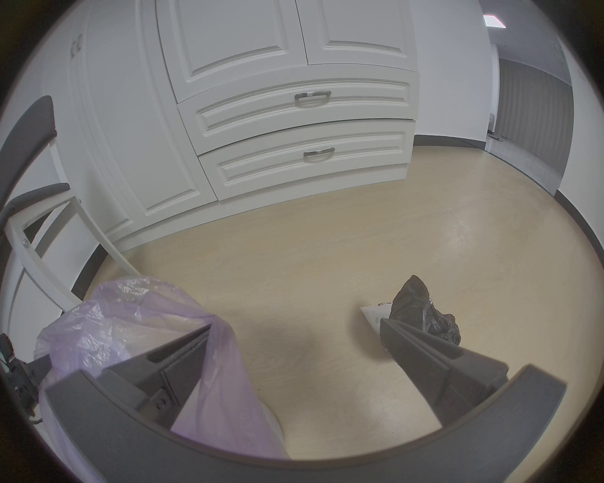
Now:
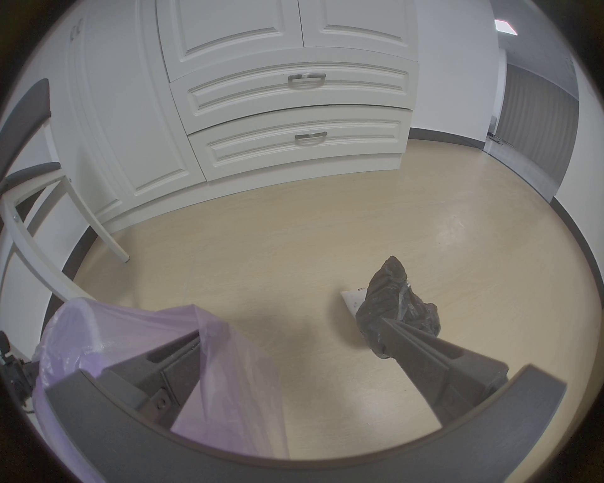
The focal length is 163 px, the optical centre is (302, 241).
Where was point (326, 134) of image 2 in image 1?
[333, 150]
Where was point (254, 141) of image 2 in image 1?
[264, 160]
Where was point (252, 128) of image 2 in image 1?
[261, 147]
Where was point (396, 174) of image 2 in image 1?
[403, 184]
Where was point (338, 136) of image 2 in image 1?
[345, 150]
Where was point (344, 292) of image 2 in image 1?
[364, 308]
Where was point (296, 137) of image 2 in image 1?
[305, 154]
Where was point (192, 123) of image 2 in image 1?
[202, 144]
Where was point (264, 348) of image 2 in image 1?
[288, 366]
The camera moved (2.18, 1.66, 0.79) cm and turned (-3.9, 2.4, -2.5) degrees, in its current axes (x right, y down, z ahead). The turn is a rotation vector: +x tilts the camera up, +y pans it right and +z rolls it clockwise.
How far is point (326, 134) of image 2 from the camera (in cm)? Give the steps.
Same point in image 1: (333, 150)
Lens distortion: too large to triangulate
Depth by eye ~ 48.3 cm
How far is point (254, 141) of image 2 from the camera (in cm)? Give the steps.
Same point in image 1: (264, 160)
Lens distortion: too large to triangulate
Depth by eye ~ 47.0 cm
